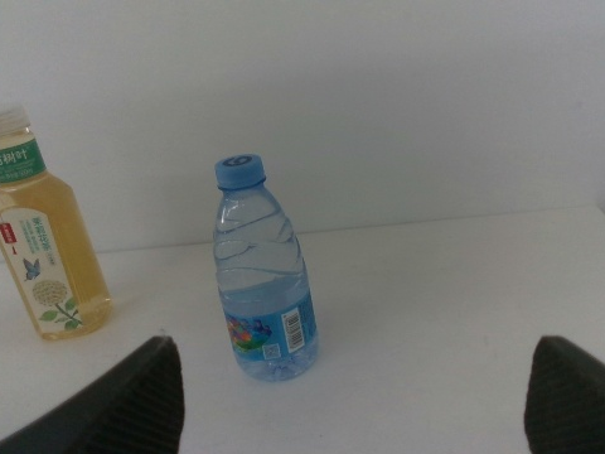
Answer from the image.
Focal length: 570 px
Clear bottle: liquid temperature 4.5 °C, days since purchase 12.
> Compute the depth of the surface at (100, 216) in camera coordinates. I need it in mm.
697 mm.
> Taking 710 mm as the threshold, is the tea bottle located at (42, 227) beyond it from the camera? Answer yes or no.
No.
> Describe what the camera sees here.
Two plastic bottles stand on a pale surface in front of a plain, light wall. The one near the middle is clear with a blue cap and label, and the one at the left edge holds a yellowish drink. Dark, blurry gripper fingers show at the lower left and lower right.
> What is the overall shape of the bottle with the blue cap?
Roughly cylindrical, narrower towards the top
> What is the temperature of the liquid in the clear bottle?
4.5 °C
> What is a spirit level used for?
It is used to check whether a surface is perfectly horizontal or vertical.
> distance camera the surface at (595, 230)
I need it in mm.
562 mm.
